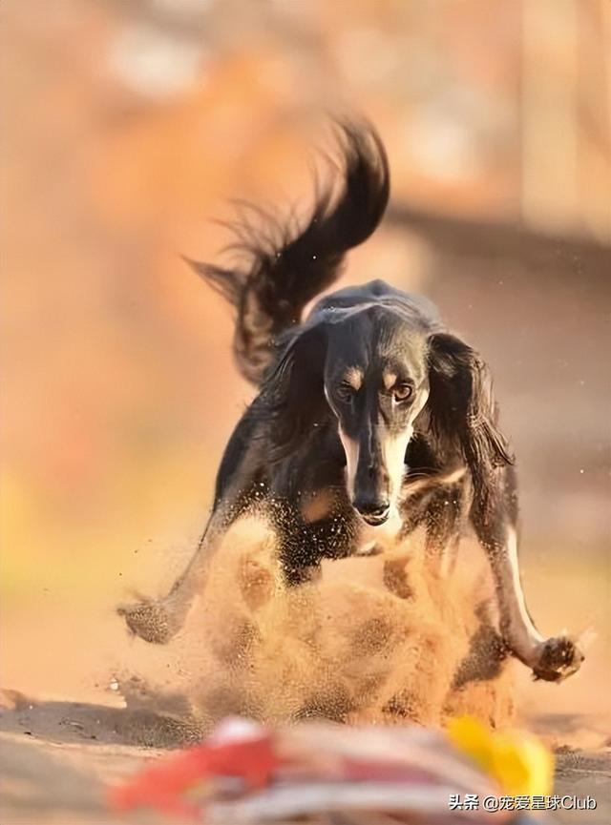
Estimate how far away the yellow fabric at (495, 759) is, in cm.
902.4
